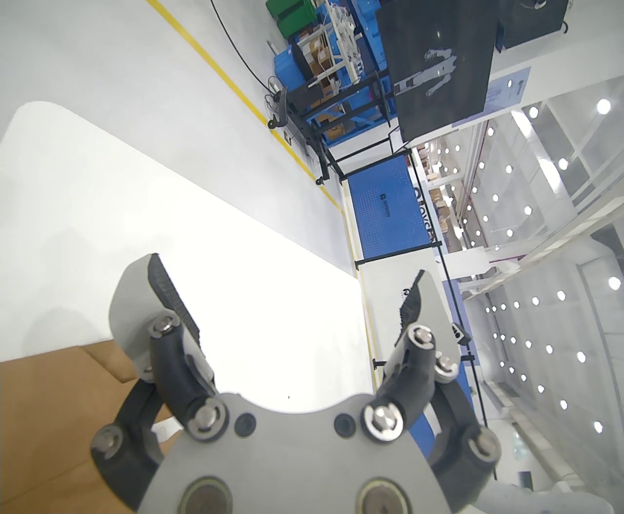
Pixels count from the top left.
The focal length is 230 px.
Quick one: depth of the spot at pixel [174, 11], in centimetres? 126 centimetres
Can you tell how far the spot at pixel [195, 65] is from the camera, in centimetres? 133 centimetres
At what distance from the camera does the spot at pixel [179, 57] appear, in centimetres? 123 centimetres
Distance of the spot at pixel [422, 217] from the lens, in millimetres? 3359 millimetres
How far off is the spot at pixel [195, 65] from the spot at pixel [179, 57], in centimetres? 12 centimetres
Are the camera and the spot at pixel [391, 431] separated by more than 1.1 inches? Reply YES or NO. YES
